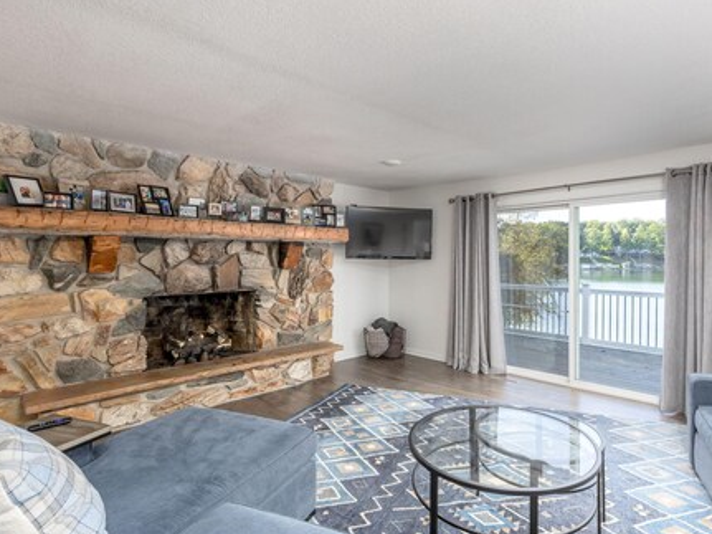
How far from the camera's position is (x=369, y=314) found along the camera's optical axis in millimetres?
5829

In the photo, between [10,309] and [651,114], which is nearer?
[651,114]

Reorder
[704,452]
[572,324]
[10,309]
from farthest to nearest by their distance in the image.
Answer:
[572,324] → [10,309] → [704,452]

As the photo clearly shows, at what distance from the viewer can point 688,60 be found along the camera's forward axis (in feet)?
5.90

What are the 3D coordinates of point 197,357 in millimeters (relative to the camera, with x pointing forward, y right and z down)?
(4236, -1430, 840)

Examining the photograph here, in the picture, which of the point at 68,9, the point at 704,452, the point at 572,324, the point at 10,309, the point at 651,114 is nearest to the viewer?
the point at 68,9

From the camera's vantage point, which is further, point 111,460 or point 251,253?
point 251,253

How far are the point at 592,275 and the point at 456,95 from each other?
2697 millimetres

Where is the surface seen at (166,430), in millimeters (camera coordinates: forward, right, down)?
(2137, -855, 755)

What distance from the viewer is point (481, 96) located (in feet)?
7.80

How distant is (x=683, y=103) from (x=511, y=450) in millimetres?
2271

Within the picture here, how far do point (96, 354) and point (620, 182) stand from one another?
4707 millimetres

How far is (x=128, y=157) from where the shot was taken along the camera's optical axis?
3.74 m

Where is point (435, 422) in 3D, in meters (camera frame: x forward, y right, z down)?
(2.51, 0.49, 0.92)

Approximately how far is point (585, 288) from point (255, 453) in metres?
3.60

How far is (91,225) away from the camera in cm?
335

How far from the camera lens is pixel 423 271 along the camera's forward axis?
553 cm

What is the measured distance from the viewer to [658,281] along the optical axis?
11.8ft

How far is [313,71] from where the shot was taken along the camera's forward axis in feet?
7.12

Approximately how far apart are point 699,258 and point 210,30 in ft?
12.2

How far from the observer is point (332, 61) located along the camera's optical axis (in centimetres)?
205

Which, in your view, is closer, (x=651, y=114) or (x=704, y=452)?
(x=704, y=452)

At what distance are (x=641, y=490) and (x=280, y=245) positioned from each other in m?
3.68
